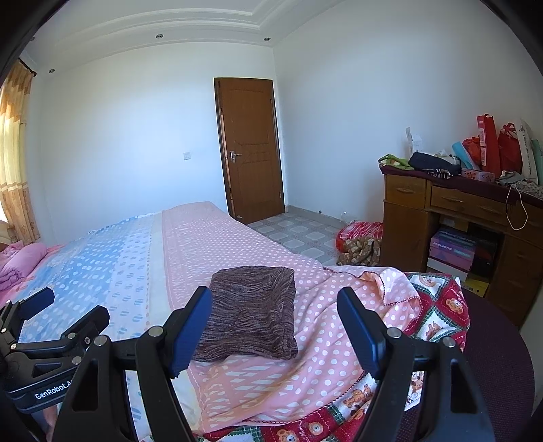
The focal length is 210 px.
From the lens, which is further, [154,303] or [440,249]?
[440,249]

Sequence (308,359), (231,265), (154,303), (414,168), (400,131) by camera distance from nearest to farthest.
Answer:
(308,359), (154,303), (231,265), (414,168), (400,131)

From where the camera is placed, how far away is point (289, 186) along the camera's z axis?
2896 mm

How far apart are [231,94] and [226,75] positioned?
31.7cm

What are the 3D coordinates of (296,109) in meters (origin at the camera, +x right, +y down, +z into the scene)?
(0.304, -1.572, 2.325)

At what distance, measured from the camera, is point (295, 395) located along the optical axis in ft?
0.660

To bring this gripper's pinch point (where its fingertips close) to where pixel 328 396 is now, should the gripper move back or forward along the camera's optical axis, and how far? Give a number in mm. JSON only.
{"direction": "forward", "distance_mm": 70}

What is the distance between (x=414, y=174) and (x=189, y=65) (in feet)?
8.880

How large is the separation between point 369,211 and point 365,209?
0.167 ft

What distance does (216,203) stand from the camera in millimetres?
2476

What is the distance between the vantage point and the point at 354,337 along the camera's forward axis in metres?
0.086

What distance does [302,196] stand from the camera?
2729mm

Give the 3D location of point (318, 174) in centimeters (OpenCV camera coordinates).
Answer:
(54.0, -69.5, 237.1)

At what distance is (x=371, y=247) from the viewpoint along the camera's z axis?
4.900ft

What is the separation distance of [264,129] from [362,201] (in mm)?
1584

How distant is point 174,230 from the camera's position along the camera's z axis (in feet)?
3.133

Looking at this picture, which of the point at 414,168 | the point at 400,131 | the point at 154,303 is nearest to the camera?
the point at 154,303

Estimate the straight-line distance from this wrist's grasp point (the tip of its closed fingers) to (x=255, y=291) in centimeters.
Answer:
33.3

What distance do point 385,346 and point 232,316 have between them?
34.8 centimetres

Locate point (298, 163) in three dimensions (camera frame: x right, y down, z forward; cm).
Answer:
(33.3, -90.3, 261.6)

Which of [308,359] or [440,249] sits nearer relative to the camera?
[308,359]

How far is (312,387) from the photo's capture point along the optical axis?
0.701 feet

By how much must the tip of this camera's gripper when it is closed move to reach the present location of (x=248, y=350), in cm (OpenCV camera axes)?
(-3.7, 13.8, 14.4)

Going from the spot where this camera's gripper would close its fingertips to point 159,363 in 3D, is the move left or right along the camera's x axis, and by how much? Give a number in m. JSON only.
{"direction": "left", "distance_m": 0.043}

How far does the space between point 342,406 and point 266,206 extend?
2732mm

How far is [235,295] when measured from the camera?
44.0cm

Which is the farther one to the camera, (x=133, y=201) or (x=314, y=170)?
(x=314, y=170)
